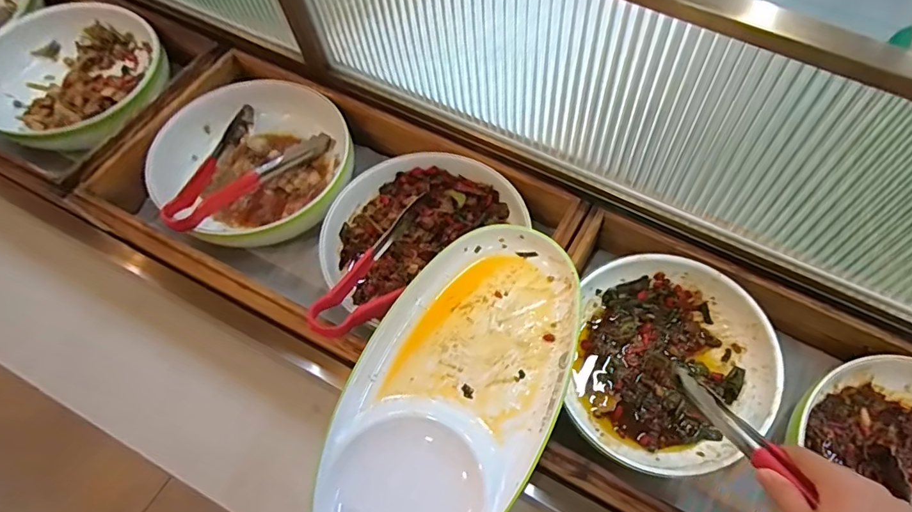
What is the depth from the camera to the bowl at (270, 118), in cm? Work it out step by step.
Edges: (144, 163), (354, 163)
True size across the view ≈ 27.4 cm
Apparent size = 354 - 144 = 210 px
Focal length ≈ 490 px
Distance = focal length × true size / apparent size = 490 × 27.4 / 210 = 63.9 cm
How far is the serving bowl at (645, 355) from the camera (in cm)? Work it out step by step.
Edges: (672, 255), (672, 478)
True size across the view ≈ 24.7 cm
Apparent size = 478 - 255 = 223 px
Distance = focal length × true size / apparent size = 490 × 24.7 / 223 = 54.3 cm
